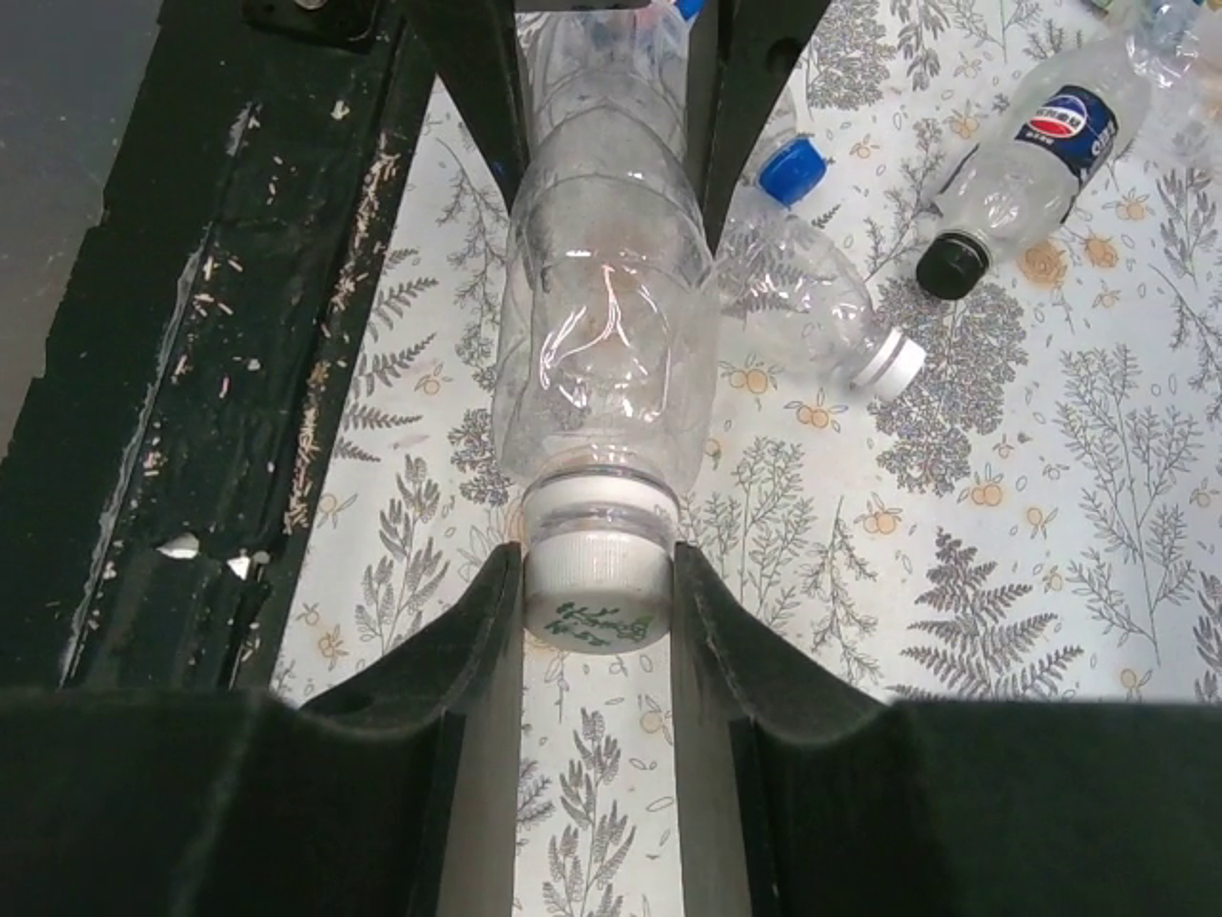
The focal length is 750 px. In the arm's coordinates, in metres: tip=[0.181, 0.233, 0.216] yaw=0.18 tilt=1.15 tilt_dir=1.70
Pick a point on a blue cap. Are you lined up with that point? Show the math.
Blue cap: at (795, 170)
Where the gripper would land if lowered straight down: (604, 563)
Gap right in the picture ≈ 0.107 m
Gap up in the picture ≈ 0.215 m
Picture right, in the arm's axes = (cos(yaw), sin(yaw)) = (cos(0.18), sin(0.18)) = (0.984, 0.179)
Picture up, in the arm's axes = (-sin(yaw), cos(yaw)) = (-0.179, 0.984)
Move = gap right × picture right + gap up × picture up = 0.107 × (0.984, 0.179) + 0.215 × (-0.179, 0.984) = (0.067, 0.231) m
Target = tip + move = (0.181, 0.233) + (0.067, 0.231) = (0.248, 0.464) m
Distance to move = √(0.067² + 0.231²) = 0.241 m
Lined up (within 0.02 m)? 0.241 ≥ 0.02, so no
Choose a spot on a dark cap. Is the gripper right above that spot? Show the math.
Dark cap: at (951, 266)
Where the gripper would land if lowered straight down: (604, 563)
Gap right in the picture ≈ 0.187 m
Gap up in the picture ≈ 0.174 m
Picture right, in the arm's axes = (cos(yaw), sin(yaw)) = (cos(0.18), sin(0.18)) = (0.984, 0.179)
Picture up, in the arm's axes = (-sin(yaw), cos(yaw)) = (-0.179, 0.984)
Move = gap right × picture right + gap up × picture up = 0.187 × (0.984, 0.179) + 0.174 × (-0.179, 0.984) = (0.153, 0.205) m
Target = tip + move = (0.181, 0.233) + (0.153, 0.205) = (0.334, 0.438) m
Distance to move = √(0.153² + 0.205²) = 0.256 m
Lined up (within 0.02 m)? 0.256 ≥ 0.02, so no
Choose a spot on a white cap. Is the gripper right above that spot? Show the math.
White cap: at (898, 362)
Where the gripper would land if lowered straight down: (604, 563)
Gap right in the picture ≈ 0.149 m
Gap up in the picture ≈ 0.117 m
Picture right, in the arm's axes = (cos(yaw), sin(yaw)) = (cos(0.18), sin(0.18)) = (0.984, 0.179)
Picture up, in the arm's axes = (-sin(yaw), cos(yaw)) = (-0.179, 0.984)
Move = gap right × picture right + gap up × picture up = 0.149 × (0.984, 0.179) + 0.117 × (-0.179, 0.984) = (0.126, 0.142) m
Target = tip + move = (0.181, 0.233) + (0.126, 0.142) = (0.307, 0.375) m
Distance to move = √(0.126² + 0.142²) = 0.190 m
Lined up (within 0.02 m)? 0.190 ≥ 0.02, so no
